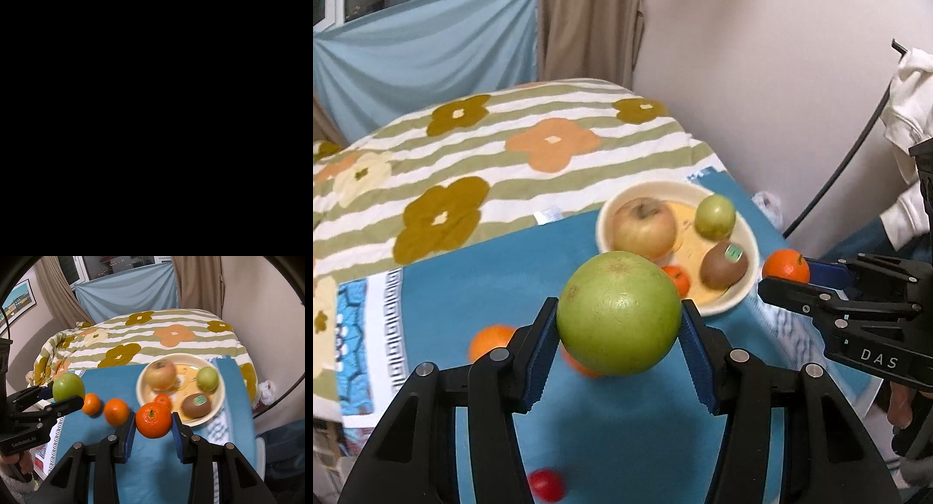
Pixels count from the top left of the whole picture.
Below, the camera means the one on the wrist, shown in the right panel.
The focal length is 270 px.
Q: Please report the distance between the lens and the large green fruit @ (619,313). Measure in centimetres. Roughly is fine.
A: around 9 cm
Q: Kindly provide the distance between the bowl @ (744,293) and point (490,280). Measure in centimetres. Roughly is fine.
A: around 28 cm
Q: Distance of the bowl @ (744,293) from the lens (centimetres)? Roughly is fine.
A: around 27 cm
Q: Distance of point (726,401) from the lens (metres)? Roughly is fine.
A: around 0.06 m
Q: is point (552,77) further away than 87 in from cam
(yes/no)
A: no
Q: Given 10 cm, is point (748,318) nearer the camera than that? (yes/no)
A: no
